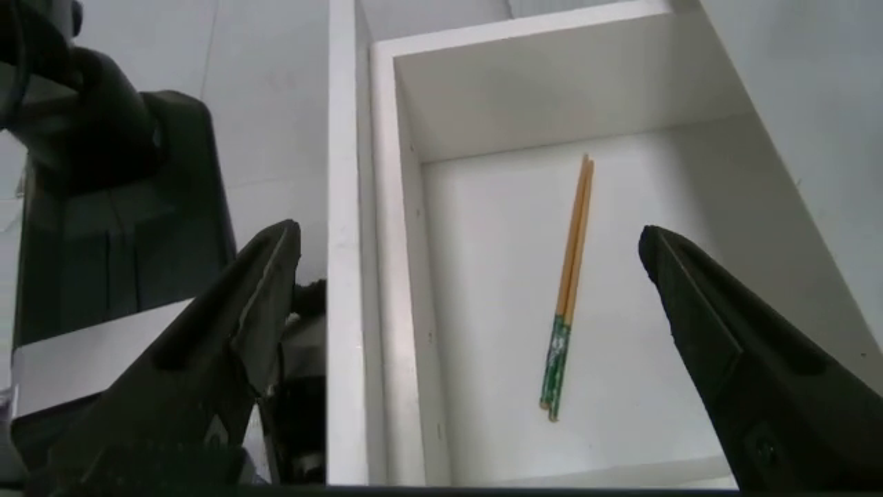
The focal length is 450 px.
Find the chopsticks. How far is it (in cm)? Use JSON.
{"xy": [569, 289], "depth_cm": 37.1}
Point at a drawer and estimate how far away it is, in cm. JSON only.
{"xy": [393, 276], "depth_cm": 25.8}
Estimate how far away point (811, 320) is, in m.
0.335
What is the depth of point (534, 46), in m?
0.333
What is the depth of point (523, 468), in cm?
32.3
